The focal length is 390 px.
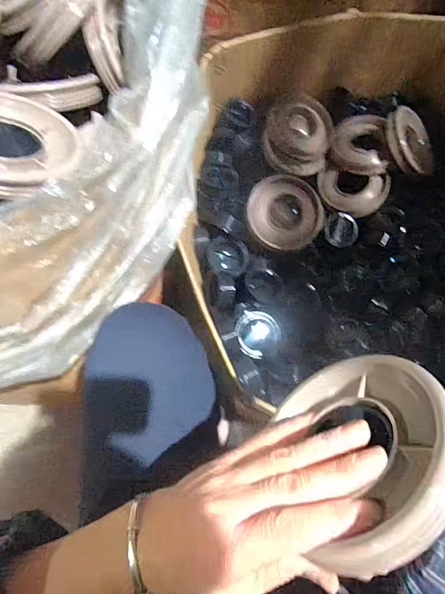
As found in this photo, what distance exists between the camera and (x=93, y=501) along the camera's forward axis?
38.0 centimetres

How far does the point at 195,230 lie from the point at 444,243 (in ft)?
1.370

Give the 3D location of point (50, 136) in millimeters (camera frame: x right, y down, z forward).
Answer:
(-160, -149, 363)

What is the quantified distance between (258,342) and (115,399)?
29.5cm

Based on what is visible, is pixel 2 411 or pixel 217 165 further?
pixel 2 411

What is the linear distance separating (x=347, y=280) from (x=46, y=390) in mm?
539

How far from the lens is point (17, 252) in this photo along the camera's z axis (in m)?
0.322

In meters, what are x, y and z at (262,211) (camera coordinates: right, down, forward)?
(0.069, -0.146, 0.668)

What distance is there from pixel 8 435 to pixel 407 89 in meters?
1.074

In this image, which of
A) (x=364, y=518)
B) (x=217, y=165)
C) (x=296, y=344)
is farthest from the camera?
(x=217, y=165)

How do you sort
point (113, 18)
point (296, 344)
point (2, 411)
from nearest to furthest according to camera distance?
point (113, 18) < point (296, 344) < point (2, 411)

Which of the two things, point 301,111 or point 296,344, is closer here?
point 296,344

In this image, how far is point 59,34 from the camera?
0.378m

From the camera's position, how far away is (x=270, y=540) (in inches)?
7.69

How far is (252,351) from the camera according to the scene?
0.599m

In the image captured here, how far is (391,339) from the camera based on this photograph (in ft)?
2.053

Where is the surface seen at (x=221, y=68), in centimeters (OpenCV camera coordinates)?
(-0.1, -39.1, 66.8)

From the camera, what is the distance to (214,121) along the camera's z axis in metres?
0.757

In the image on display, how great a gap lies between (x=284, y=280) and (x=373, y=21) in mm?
475

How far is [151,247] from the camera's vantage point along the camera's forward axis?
49.4 cm

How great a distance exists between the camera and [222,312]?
0.624 m

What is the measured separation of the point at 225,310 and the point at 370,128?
1.443 ft

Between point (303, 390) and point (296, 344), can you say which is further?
point (296, 344)
